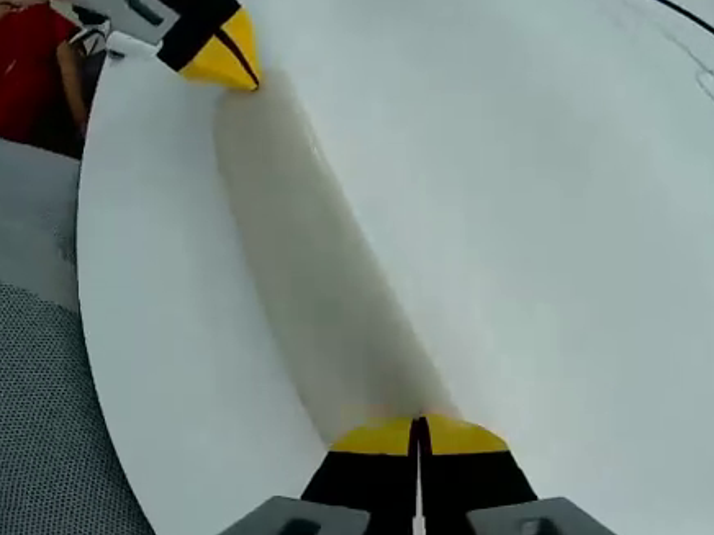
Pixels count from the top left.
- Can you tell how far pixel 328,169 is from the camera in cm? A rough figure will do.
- around 19 cm
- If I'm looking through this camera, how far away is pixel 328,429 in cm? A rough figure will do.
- around 16 cm
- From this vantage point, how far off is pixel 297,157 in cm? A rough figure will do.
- around 19 cm
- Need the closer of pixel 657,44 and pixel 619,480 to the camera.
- pixel 619,480
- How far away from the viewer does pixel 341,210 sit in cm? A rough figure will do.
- around 18 cm
